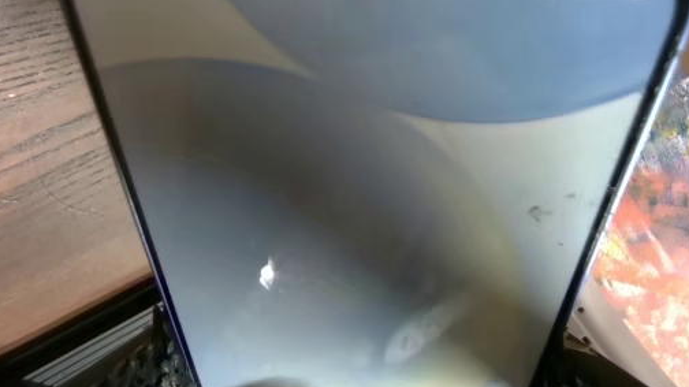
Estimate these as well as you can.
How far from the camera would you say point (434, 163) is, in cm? About 6.5 centimeters.
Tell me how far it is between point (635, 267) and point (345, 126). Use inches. Estimated: 46.3 inches.
